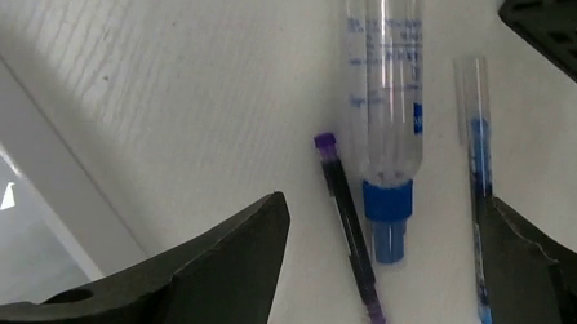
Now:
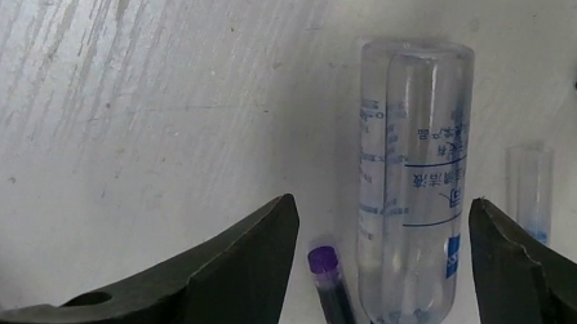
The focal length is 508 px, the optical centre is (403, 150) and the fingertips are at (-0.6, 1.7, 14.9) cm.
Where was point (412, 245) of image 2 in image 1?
[389, 117]
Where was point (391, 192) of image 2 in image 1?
[372, 85]
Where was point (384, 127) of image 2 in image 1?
[365, 39]
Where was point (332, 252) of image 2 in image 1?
[331, 135]
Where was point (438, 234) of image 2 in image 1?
[407, 104]
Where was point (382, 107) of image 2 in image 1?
[362, 24]
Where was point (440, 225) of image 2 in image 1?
[408, 96]
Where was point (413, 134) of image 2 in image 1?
[385, 35]
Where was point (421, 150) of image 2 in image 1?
[390, 43]
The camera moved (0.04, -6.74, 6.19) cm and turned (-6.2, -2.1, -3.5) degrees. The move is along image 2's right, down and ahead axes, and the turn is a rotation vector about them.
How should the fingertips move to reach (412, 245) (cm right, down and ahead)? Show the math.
In image 1: (389, 117)
Lens distortion: small
With the camera's turn undone = (389, 117) rotated by (6.2, 2.1, 3.5) degrees = (411, 61)
Disparity in y = 61 − 245 = -184 px
Pixels from centre = 61 − 150 = -89 px
Depth = (focal length × move down − pixels from centre × move ahead) ÷ disparity = (508 × (-6.74) − (-89) × 6.19) ÷ (-184) = (-3423.92 − (-550.91)) ÷ (-184) = -2873.01 ÷ (-184) = 15.6 cm
Right of the camera = (x − centre x) × depth ÷ focal length = (412 − 403) × 15.6 ÷ 508 = 0.3 cm
Down from the camera = (y − centre y) × depth ÷ focal length = (245 − 150) × 15.6 ÷ 508 = 2.9 cm
Offset = (right, down, depth) − fingertips = (0.3, 2.9, 15.6) − (-0.6, 1.7, 14.9) = (0.9, 1.2, 0.7) cm
Between the fingers? maybe
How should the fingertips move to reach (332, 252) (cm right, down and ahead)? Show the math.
In image 1: (331, 135)
Lens distortion: small
With the camera's turn undone = (331, 135) rotated by (6.2, 2.1, 3.5) degrees = (352, 76)
Disparity in y = 76 − 252 = -176 px
Pixels from centre = 76 − 150 = -74 px
Depth = (focal length × move down − pixels from centre × move ahead) ÷ disparity = (508 × (-6.74) − (-74) × 6.19) ÷ (-176) = (-3423.92 − (-458.06)) ÷ (-176) = -2965.86 ÷ (-176) = 16.9 cm
Right of the camera = (x − centre x) × depth ÷ focal length = (332 − 403) × 16.9 ÷ 508 = -2.4 cm
Down from the camera = (y − centre y) × depth ÷ focal length = (252 − 150) × 16.9 ÷ 508 = 3.4 cm
Offset = (right, down, depth) − fingertips = (-2.4, 3.4, 16.9) − (-0.6, 1.7, 14.9) = (-1.8, 1.7, 2.0) cm
Between the fingers? no
